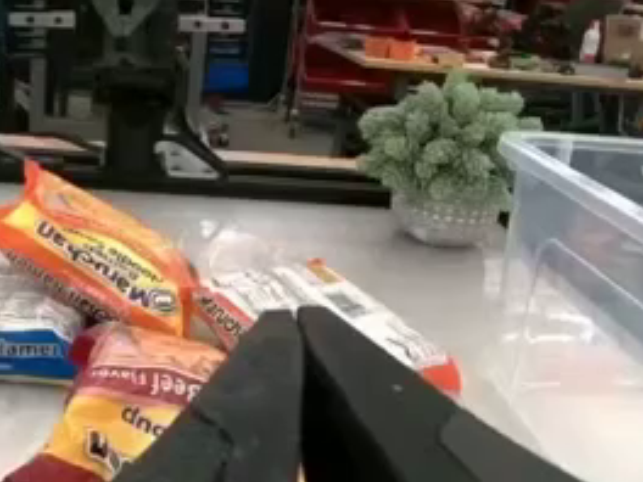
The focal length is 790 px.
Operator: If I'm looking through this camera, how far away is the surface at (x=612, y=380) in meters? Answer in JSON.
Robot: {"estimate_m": 0.394}
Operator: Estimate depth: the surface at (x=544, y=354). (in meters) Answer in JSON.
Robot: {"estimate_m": 0.453}
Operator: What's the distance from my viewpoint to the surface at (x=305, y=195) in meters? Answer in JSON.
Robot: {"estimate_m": 0.776}
